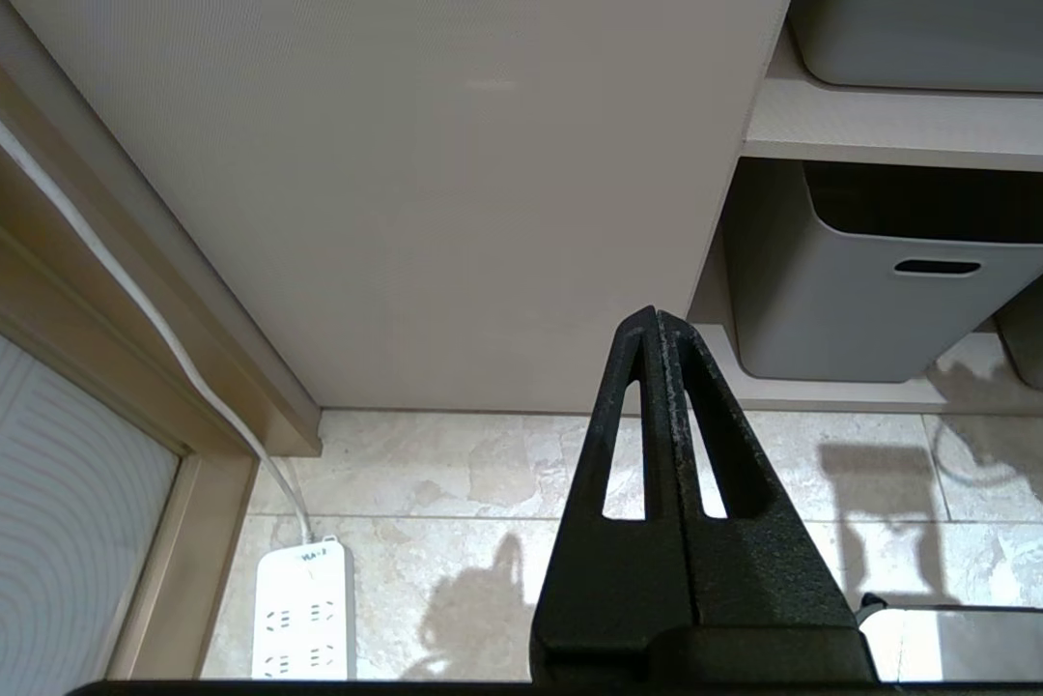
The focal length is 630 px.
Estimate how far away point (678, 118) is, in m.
0.40
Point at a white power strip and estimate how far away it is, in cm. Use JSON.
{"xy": [303, 597], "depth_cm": 68.3}
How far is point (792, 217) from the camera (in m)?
0.60
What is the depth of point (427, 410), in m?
0.82
